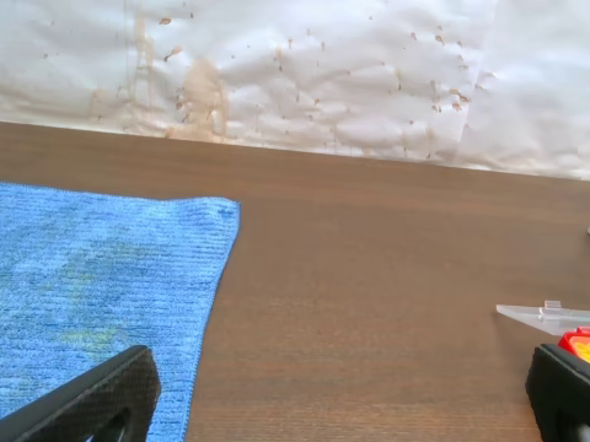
* **the blue cloth seen at (86,269) left or right of hand:** Left.
* **the blue cloth seen at (86,269) depth along approach from the gripper tips:** 20cm.
